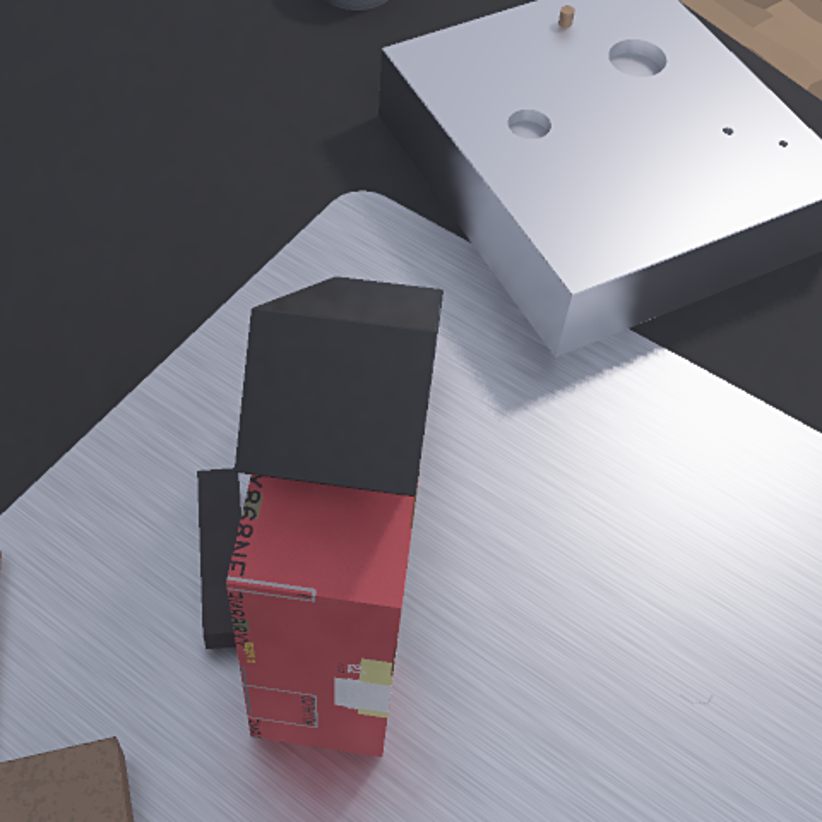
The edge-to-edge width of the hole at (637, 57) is 26 millimetres.
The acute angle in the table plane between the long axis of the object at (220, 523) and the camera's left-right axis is 82°.
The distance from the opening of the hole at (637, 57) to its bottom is 8 millimetres.
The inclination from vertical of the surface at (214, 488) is 90°.
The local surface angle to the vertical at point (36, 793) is 90°.
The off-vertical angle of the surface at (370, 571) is 90°.
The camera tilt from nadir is 35°.
